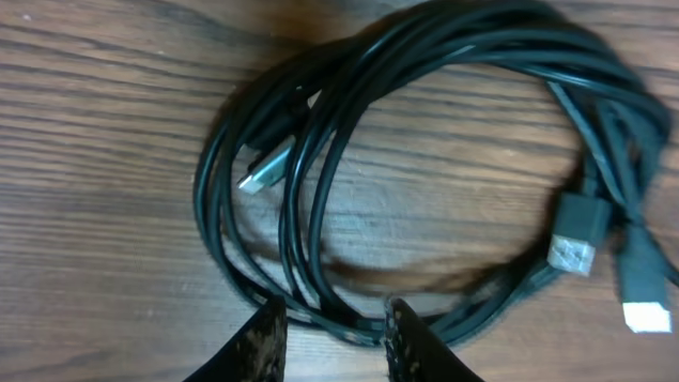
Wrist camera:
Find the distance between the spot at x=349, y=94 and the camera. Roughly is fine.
I'd say 10 centimeters.
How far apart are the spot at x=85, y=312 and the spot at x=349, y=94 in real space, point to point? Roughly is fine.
Roughly 16 centimeters in a straight line.
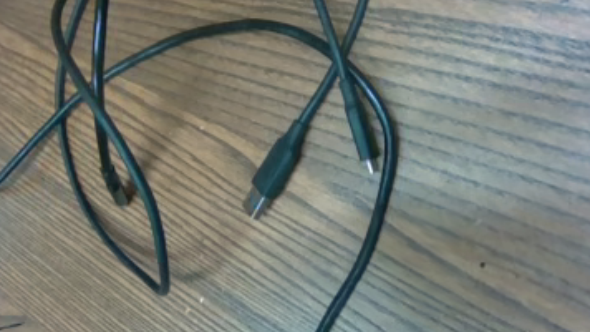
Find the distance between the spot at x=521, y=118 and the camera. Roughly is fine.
I'd say 22 centimeters.
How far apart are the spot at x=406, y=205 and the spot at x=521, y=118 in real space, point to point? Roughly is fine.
Roughly 6 centimeters in a straight line.
